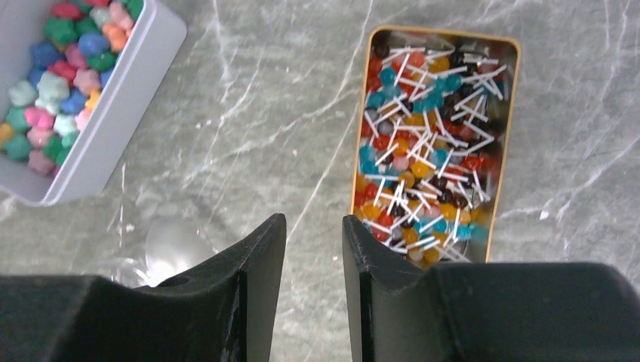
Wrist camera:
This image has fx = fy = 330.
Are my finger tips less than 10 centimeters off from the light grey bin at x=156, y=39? no
